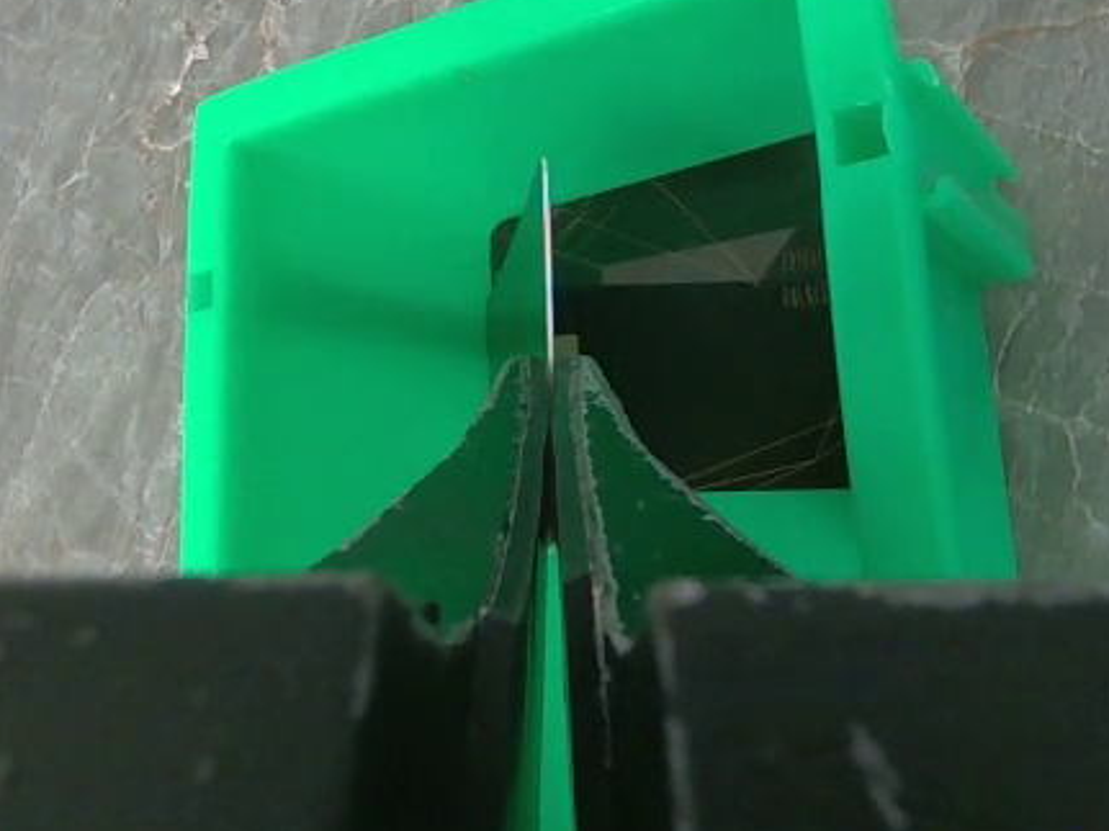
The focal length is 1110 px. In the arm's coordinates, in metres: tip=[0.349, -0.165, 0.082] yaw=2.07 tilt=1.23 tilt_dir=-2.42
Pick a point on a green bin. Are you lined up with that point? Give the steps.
Green bin: at (328, 212)
Going straight down, the gripper lands at: (726, 424)
Error right in the picture ≈ -0.055 m
Error up in the picture ≈ 0.037 m
Picture right, in the arm's axes = (cos(yaw), sin(yaw)) = (cos(2.07), sin(2.07)) = (-0.479, 0.878)
Picture up, in the arm's axes = (-sin(yaw), cos(yaw)) = (-0.878, -0.479)
Move = error right × picture right + error up × picture up = -0.055 × (-0.479, 0.878) + 0.037 × (-0.878, -0.479) = (-0.006, -0.066) m
Target = tip + move = (0.349, -0.165) + (-0.006, -0.066) = (0.343, -0.231) m
Length of the move = √((-0.006)² + (-0.066)²) = 0.066 m
Lined up (within 0.02 m)? 0.066 ≥ 0.02, so no
